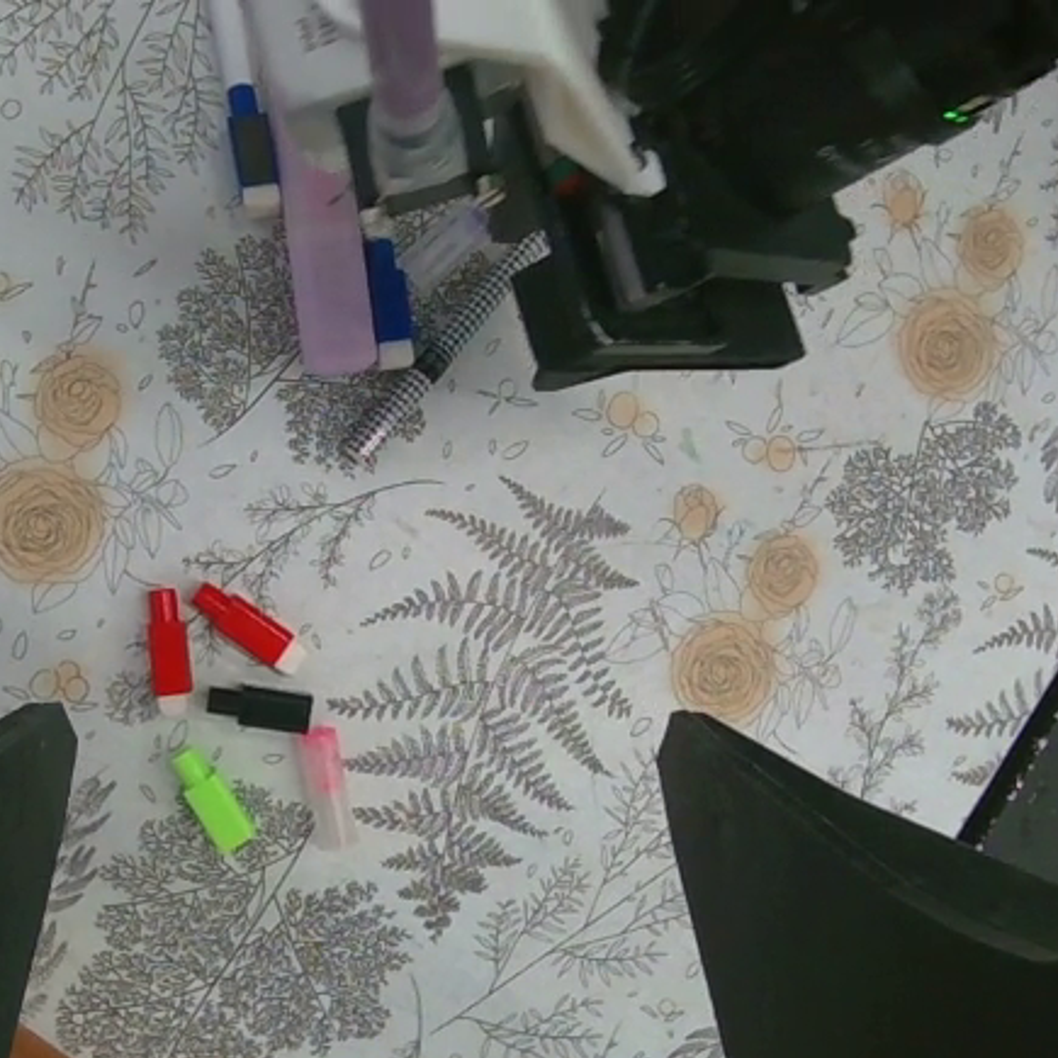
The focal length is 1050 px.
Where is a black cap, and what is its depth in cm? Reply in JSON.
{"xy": [261, 706], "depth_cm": 33.4}
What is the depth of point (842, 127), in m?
0.192
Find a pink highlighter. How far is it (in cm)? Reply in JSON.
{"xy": [317, 743], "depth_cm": 33.7}
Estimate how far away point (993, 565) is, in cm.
38.6
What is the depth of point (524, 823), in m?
0.360
